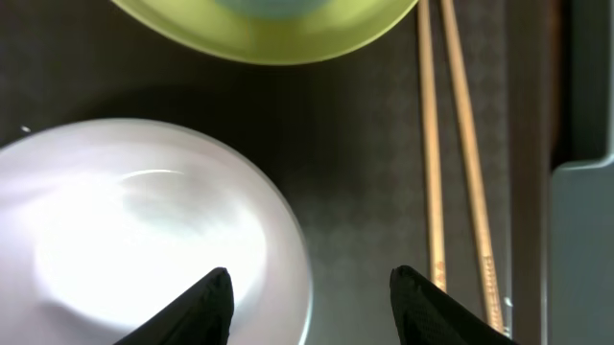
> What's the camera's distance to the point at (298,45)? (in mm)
149 mm
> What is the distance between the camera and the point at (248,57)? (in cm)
14 cm
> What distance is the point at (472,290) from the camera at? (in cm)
19 cm
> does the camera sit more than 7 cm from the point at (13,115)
yes
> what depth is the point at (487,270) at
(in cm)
19 cm
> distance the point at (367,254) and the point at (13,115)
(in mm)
175 mm
